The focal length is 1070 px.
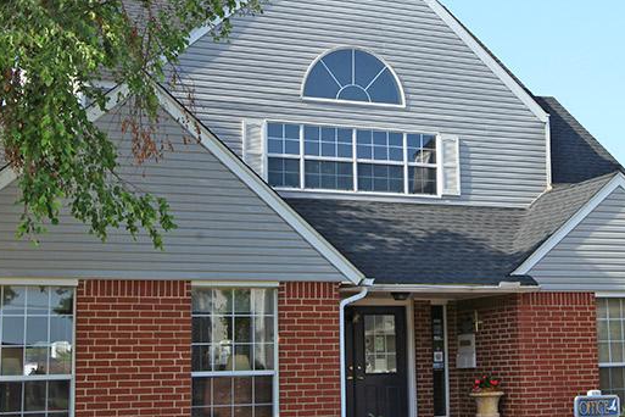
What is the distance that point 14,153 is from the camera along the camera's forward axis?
1260 cm

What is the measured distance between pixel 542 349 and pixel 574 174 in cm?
509

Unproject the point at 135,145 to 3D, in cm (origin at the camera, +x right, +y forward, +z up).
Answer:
(-225, 1381, 81)

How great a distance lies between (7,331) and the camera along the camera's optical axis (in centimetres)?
1391

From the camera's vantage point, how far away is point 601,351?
17829mm

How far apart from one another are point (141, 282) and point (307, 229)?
2446 mm

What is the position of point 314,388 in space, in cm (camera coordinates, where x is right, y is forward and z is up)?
(5, 1523, -254)

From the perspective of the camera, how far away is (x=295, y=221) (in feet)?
50.0

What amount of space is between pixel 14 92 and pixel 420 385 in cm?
942

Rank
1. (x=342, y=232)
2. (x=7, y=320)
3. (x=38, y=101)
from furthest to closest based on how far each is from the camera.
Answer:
(x=342, y=232) → (x=7, y=320) → (x=38, y=101)

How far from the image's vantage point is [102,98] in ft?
45.3

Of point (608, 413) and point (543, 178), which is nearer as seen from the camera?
point (608, 413)

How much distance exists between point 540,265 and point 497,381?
2059 millimetres

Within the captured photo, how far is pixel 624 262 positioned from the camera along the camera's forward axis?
704 inches

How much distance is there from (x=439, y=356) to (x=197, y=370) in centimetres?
551

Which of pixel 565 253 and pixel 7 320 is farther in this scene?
pixel 565 253

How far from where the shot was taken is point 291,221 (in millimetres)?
15242

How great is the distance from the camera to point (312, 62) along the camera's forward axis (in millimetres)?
19030

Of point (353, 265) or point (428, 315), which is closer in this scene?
point (353, 265)

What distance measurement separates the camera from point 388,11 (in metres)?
19.7

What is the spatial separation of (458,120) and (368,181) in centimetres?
224

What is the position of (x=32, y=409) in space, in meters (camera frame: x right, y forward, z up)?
(-3.54, 13.91, -2.54)

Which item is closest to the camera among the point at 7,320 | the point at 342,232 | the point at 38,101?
the point at 38,101
